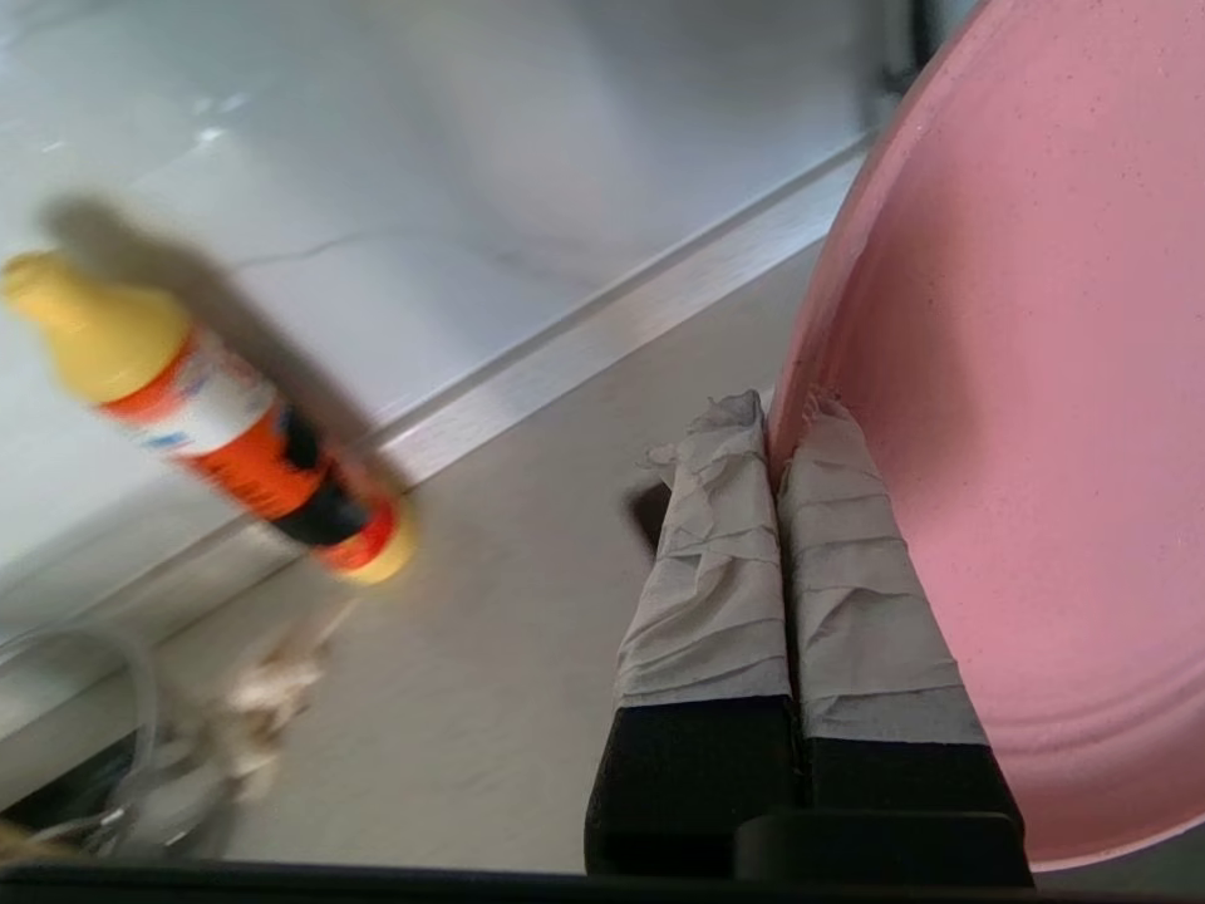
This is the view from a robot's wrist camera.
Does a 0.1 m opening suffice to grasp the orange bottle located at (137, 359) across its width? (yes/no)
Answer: Yes
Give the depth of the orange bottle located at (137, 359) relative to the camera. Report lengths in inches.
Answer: About 13.6 in
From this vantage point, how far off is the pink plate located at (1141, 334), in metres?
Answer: About 0.159 m
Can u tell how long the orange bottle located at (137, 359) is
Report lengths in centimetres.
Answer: About 25.4 cm
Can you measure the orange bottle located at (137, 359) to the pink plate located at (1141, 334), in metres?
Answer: About 0.370 m
